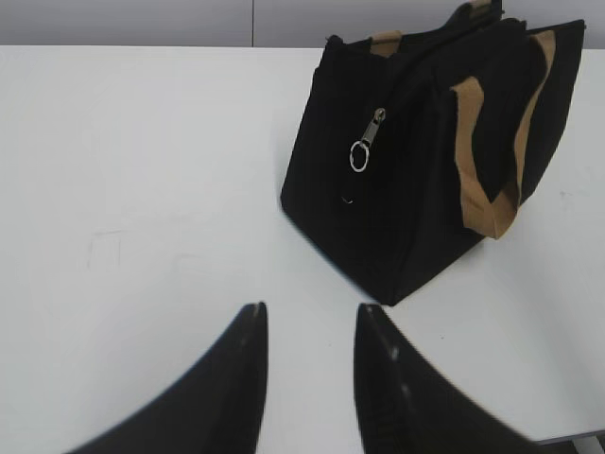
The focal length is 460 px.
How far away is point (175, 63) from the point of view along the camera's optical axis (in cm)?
64.8

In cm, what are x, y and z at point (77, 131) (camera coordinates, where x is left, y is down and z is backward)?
(26.3, -9.4, -53.9)

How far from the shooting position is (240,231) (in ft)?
1.49

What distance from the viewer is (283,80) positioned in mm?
633

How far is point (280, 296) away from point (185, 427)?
1.119 ft

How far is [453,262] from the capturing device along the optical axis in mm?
414

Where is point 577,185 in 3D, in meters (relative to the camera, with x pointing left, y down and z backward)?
(-0.297, -0.031, -0.512)

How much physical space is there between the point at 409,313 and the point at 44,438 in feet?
0.95

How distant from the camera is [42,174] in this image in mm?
492

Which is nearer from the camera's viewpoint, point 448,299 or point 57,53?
point 448,299

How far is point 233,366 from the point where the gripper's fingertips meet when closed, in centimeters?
3.8

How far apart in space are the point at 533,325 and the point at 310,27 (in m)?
0.52

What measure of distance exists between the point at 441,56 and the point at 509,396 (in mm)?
255

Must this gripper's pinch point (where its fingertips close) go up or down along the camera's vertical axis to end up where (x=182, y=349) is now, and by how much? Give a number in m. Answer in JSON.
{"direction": "down", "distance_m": 0.075}

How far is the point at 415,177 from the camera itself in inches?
12.44

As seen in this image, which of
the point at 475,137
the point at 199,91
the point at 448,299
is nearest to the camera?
the point at 475,137

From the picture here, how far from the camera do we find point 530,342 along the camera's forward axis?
38.5 cm

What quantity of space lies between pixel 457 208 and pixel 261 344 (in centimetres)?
27.8

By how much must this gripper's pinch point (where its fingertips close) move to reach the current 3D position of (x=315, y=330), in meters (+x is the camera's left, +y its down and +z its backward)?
(-0.006, 0.064, -0.265)

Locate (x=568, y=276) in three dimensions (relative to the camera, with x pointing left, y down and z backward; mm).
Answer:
(-242, 58, -431)

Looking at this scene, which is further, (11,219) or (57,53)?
(57,53)

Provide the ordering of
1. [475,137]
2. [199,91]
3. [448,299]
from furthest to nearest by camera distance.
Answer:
1. [199,91]
2. [448,299]
3. [475,137]

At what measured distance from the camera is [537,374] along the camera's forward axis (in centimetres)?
36.8

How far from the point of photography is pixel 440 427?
0.222 ft

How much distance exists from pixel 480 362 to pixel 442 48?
24.2 cm

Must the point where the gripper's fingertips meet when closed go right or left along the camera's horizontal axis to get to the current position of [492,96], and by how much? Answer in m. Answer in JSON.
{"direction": "right", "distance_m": 0.120}
